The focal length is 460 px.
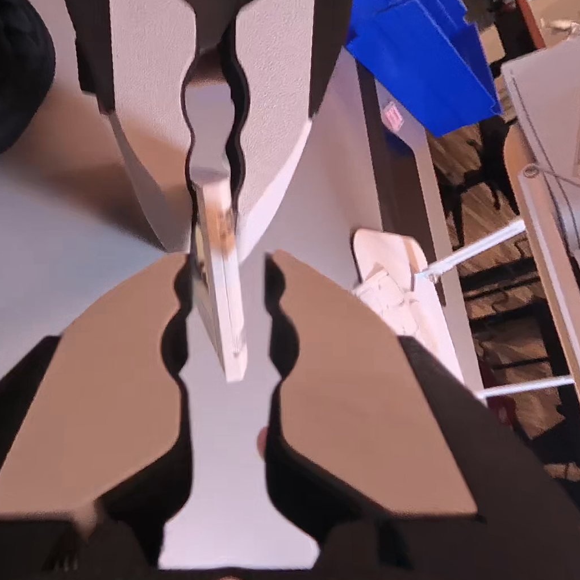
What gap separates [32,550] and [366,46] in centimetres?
69.3

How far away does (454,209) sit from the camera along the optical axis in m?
2.838

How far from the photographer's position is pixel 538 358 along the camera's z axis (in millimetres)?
2817

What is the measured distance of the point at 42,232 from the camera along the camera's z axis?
22.5cm

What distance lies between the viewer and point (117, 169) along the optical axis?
0.274 metres

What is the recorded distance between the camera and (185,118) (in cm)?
14.3

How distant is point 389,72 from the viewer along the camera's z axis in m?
0.676

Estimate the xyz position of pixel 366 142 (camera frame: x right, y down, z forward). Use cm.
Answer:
(8.6, -18.5, 58.9)

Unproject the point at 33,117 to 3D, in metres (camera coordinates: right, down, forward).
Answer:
(-0.147, -0.098, 0.239)

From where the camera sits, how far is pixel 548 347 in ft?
5.510

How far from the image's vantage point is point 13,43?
0.223m

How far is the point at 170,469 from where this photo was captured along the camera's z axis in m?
0.068

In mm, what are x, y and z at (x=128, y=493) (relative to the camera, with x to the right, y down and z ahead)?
(-24, 29, 64)
